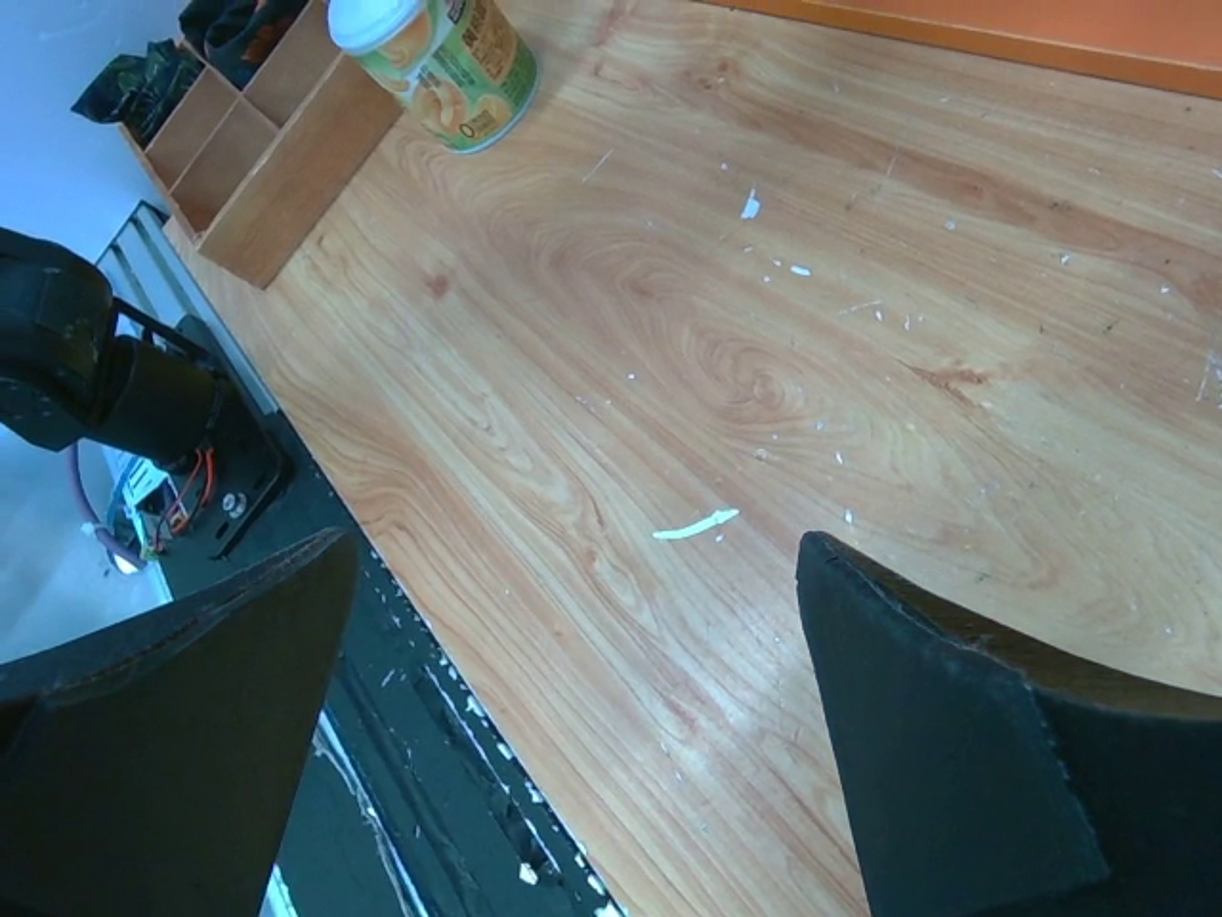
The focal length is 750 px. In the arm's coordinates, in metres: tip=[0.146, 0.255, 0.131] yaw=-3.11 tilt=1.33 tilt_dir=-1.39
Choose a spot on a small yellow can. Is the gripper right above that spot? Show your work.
Small yellow can: pixel (451, 58)
Where the gripper would land: (766, 644)
Offset right in the picture ≈ -0.118 m
Offset up in the picture ≈ 0.290 m
Picture right, in the arm's axes = (cos(yaw), sin(yaw)) = (cos(-3.11), sin(-3.11)) = (-1.000, -0.032)
Picture up, in the arm's axes = (-sin(yaw), cos(yaw)) = (0.032, -1.000)
Move = offset right × picture right + offset up × picture up = -0.118 × (-1.000, -0.032) + 0.290 × (0.032, -1.000) = (0.127, -0.286) m
New position = tip + move = (0.146, 0.255) + (0.127, -0.286) = (0.273, -0.031) m
Distance to move = √(0.127² + (-0.286)²) = 0.313 m
Lined up (within 0.02 m)? 0.313 ≥ 0.02, so no
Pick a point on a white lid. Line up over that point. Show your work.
White lid: pixel (354, 37)
Where the gripper would land: (766, 644)
Offset right in the picture ≈ -0.151 m
Offset up in the picture ≈ 0.289 m
Picture right, in the arm's axes = (cos(yaw), sin(yaw)) = (cos(-3.11), sin(-3.11)) = (-1.000, -0.032)
Picture up, in the arm's axes = (-sin(yaw), cos(yaw)) = (0.032, -1.000)
Move = offset right × picture right + offset up × picture up = -0.151 × (-1.000, -0.032) + 0.289 × (0.032, -1.000) = (0.160, -0.284) m
New position = tip + move = (0.146, 0.255) + (0.160, -0.284) = (0.306, -0.029) m
Distance to move = √(0.160² + (-0.284)²) = 0.326 m
Already lined up (within 0.02 m)? 0.326 ≥ 0.02, so no
